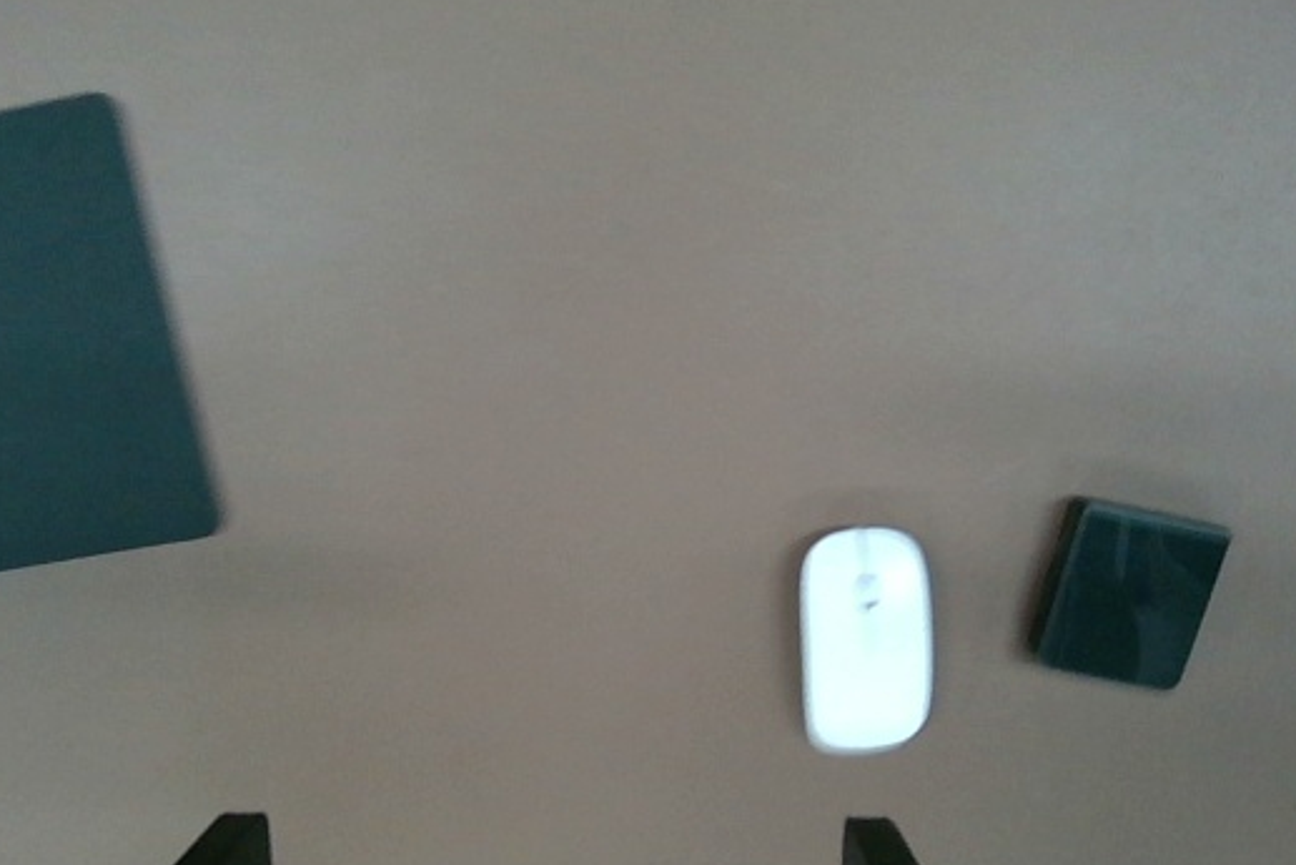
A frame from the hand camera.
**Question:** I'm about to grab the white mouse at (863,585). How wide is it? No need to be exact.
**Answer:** 6 centimetres

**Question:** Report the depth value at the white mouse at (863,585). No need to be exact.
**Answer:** 45 centimetres

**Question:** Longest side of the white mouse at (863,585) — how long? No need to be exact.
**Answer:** 11 centimetres

